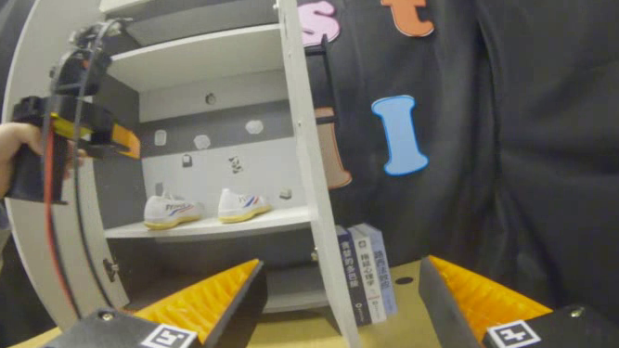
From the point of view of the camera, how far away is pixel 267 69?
0.88m

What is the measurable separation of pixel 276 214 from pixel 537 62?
101.9 cm

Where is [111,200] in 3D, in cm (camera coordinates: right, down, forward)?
(-52.0, 9.6, 65.3)

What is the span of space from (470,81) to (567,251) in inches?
32.81

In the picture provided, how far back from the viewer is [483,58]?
3.269ft

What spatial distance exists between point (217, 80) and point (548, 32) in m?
1.16

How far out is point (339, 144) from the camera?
106.4 cm

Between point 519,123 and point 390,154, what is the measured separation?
0.53 m

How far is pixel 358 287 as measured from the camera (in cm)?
66.7

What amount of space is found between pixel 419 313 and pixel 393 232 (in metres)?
0.43

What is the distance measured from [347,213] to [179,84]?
0.78m

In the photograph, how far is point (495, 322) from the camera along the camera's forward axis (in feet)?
0.26

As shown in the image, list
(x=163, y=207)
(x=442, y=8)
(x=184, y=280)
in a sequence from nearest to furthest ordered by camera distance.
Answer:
(x=163, y=207)
(x=184, y=280)
(x=442, y=8)

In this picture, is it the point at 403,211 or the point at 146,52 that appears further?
the point at 403,211

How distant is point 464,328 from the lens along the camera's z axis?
80 millimetres

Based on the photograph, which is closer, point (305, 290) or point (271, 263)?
point (305, 290)

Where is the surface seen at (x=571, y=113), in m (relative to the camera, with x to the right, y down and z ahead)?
(0.822, -0.189, 0.646)

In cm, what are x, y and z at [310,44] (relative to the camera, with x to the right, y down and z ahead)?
(-0.6, -58.1, 107.1)

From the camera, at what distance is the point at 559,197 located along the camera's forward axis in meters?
0.74

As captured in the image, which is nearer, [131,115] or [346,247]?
[346,247]

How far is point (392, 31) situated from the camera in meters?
1.04

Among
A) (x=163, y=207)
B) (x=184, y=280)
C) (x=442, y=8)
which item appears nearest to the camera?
(x=163, y=207)

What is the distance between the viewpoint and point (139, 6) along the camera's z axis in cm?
58.7
